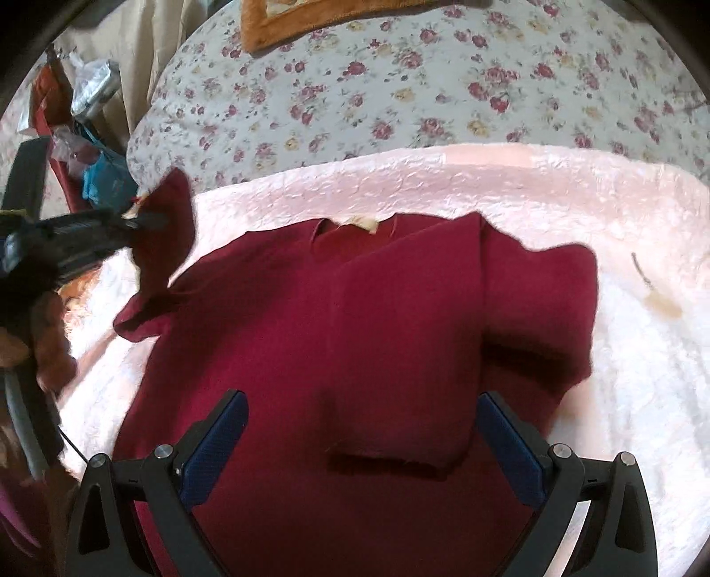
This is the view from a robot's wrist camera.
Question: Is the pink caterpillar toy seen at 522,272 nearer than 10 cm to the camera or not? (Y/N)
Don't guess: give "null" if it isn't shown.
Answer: null

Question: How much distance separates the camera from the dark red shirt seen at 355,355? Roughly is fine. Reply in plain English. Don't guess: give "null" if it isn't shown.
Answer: The depth is 18 cm.

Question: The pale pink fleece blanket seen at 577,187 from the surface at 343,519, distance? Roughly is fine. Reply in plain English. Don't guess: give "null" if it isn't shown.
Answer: Estimated: 36 cm.

